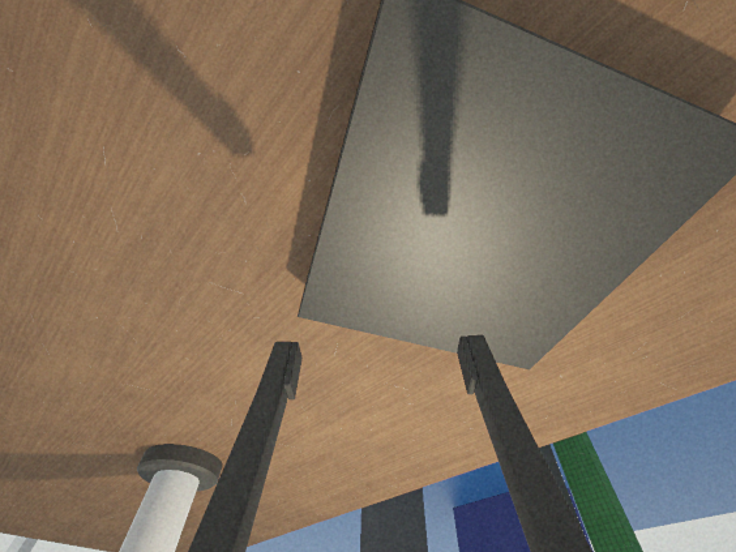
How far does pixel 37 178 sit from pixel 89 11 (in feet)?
0.32

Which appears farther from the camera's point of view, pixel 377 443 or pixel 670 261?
pixel 377 443

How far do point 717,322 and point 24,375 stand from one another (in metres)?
0.56

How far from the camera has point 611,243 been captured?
0.549 feet

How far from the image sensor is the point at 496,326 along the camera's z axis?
207 mm

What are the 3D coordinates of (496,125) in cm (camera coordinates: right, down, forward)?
(5.1, -5.9, 13.4)

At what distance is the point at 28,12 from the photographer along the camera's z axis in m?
0.14

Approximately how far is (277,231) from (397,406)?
0.21 m

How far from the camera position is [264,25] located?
0.14 meters

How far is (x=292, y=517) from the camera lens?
1.793 ft

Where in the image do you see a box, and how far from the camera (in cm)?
(500, 182), 14.9 cm

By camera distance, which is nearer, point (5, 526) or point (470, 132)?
point (470, 132)

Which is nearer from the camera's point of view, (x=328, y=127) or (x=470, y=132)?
(x=470, y=132)

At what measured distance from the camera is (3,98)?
16.1 cm

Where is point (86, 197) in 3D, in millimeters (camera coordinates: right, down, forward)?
(-156, -43, 192)

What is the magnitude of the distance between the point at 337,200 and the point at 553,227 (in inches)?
4.09

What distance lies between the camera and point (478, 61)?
121 mm

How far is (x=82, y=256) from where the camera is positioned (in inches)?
8.61
